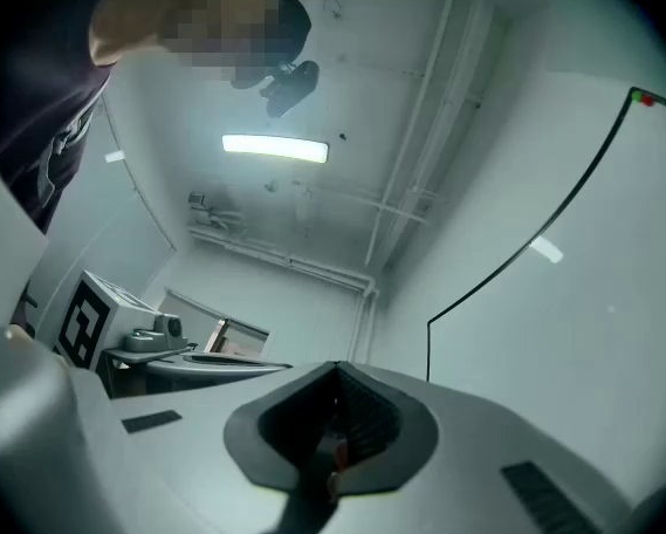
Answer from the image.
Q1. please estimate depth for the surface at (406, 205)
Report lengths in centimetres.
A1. 205.5 centimetres from the camera.

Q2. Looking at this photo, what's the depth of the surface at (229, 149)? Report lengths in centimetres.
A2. Close to 159.8 centimetres.

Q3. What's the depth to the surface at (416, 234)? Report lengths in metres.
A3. Its depth is about 2.371 metres.

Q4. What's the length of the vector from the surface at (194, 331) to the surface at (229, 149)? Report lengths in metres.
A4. Just about 2.623 metres.

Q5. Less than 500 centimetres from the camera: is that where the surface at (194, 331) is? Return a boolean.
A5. True

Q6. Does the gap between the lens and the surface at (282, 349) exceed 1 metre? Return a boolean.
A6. True

